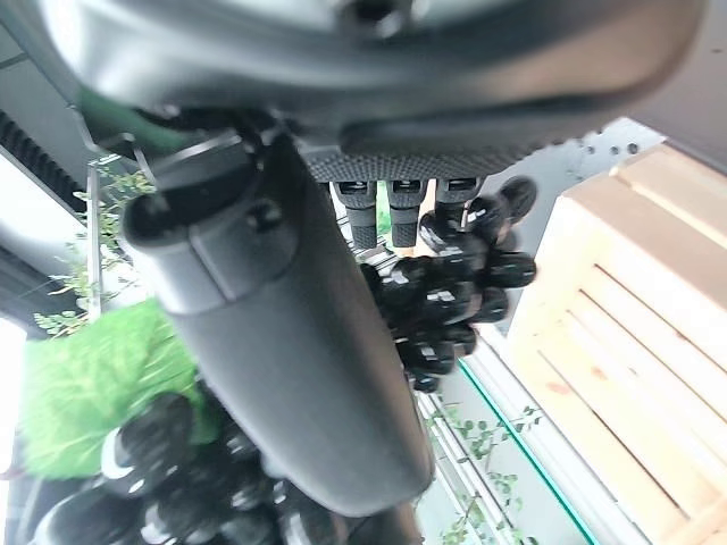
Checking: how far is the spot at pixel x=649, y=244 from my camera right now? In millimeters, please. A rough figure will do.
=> 306
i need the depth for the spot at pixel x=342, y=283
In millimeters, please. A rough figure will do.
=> 74
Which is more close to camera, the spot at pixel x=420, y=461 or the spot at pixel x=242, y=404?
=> spot at pixel x=242, y=404
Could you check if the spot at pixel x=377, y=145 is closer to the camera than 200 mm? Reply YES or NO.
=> YES
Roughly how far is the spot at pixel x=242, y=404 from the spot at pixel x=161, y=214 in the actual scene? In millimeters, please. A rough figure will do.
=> 42
